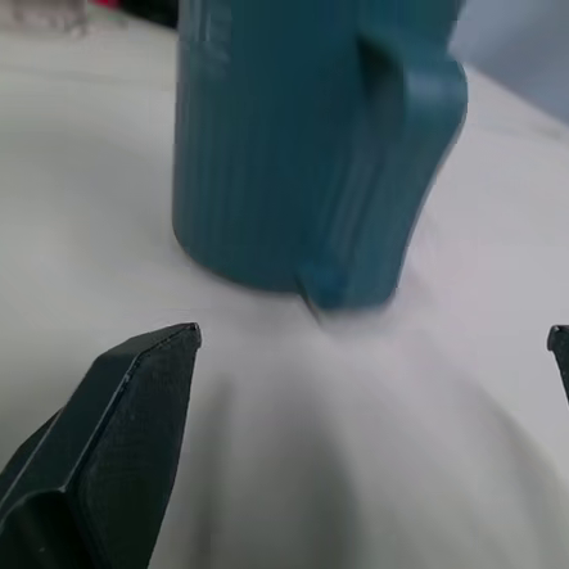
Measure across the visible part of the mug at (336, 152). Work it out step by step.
Real span ≈ 7.7 cm
Edge pixels: (174, 148), (444, 156)
Apparent span = √((444 - 174)² + (156 - 148)²) = 270 px
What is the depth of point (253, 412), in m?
0.124
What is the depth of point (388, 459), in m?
0.124
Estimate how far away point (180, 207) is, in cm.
15.8
